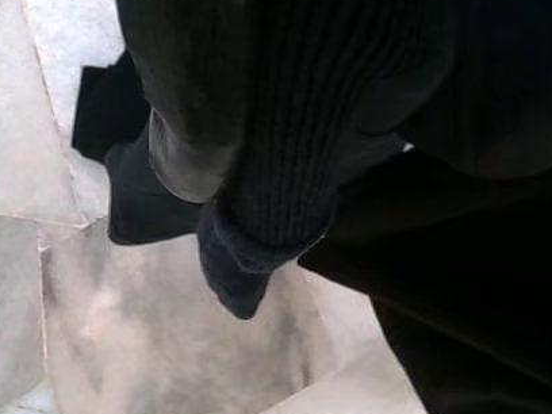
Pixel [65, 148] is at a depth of 58 cm.
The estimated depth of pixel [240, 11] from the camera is 8 cm.
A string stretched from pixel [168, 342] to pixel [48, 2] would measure 40 cm.
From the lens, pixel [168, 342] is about 62 cm away.
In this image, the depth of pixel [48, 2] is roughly 56 cm.
